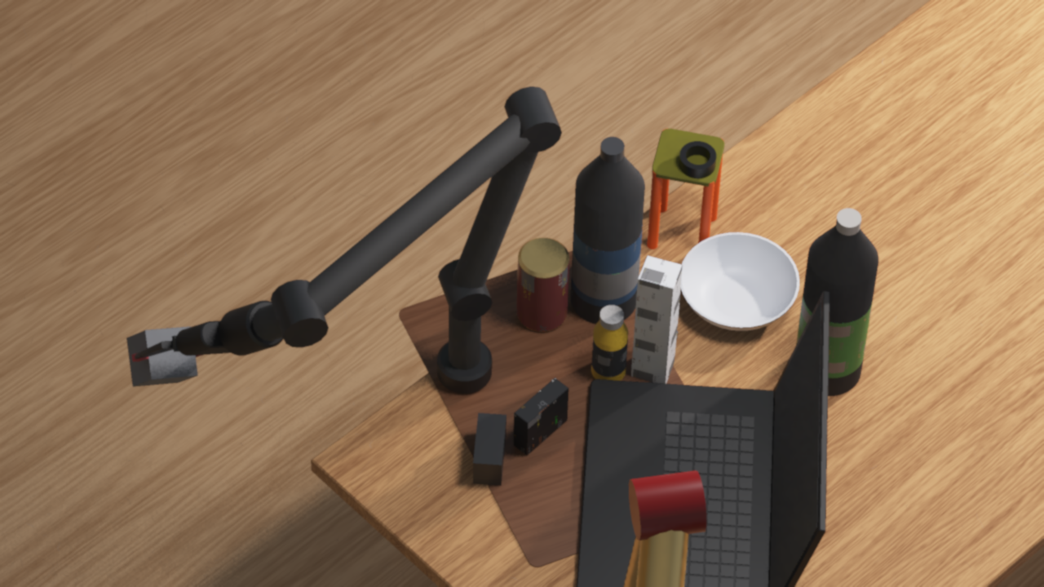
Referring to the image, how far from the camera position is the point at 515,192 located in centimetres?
417.5

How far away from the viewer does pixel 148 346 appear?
421.4 centimetres

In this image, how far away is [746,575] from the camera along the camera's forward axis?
168.23 inches

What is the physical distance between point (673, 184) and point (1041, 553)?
864mm

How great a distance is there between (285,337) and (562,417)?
1.800ft

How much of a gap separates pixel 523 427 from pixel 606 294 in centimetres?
23.0

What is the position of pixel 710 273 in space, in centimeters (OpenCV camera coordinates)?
(24.9, -2.6, 456.7)

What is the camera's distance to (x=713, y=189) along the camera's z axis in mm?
4485

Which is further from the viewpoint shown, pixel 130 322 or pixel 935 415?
pixel 130 322

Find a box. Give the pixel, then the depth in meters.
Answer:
(656, 319), 4.362 meters

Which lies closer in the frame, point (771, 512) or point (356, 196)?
point (771, 512)

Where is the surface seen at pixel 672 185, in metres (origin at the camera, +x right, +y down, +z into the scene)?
(0.238, -0.171, 5.483)

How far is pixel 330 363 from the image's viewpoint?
17.254 ft

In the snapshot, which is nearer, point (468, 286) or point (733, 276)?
point (468, 286)

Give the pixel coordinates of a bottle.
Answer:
(610, 345)

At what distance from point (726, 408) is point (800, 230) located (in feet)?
1.061

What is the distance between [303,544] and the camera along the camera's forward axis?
16.593 ft

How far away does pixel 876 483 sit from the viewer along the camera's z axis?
437.8 cm

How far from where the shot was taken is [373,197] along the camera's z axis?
17.907 feet
